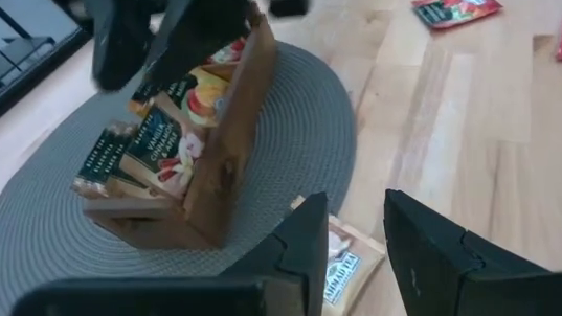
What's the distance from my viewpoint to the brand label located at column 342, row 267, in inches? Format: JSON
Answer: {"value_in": 8.9}
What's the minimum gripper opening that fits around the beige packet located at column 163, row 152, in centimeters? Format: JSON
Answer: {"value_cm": 4.6}
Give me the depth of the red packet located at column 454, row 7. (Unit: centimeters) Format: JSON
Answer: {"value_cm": 36.4}
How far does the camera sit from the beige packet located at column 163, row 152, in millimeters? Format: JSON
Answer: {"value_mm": 251}
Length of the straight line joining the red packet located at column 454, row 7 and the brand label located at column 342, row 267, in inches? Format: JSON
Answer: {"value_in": 11.7}
